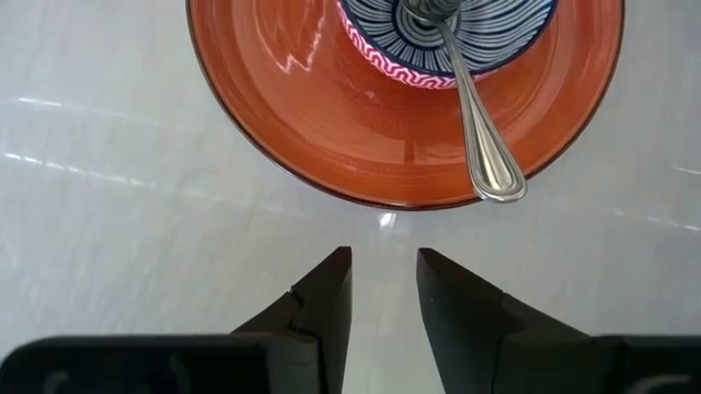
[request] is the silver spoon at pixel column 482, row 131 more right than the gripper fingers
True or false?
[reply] True.
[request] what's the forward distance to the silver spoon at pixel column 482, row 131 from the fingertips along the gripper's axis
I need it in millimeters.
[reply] 47
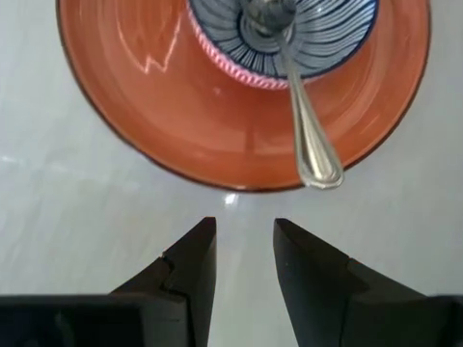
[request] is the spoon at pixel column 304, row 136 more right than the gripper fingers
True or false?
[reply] True.
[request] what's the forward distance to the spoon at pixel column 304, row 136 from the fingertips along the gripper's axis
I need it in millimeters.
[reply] 47
